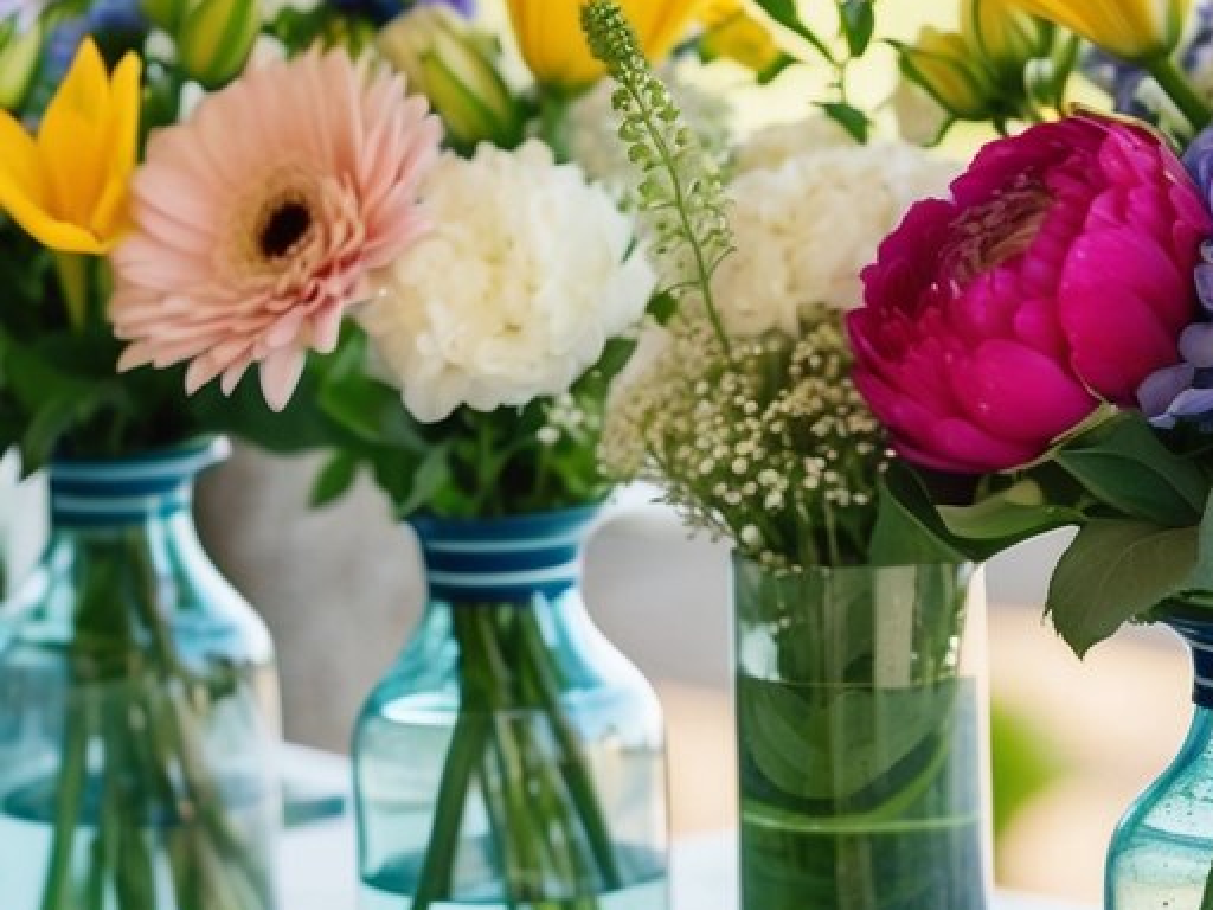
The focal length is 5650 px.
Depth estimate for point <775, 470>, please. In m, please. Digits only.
1.310
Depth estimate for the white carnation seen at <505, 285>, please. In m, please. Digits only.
1.360
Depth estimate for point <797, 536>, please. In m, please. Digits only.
1.329
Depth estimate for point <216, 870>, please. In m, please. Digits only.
1.541
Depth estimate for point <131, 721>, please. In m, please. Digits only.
1.536
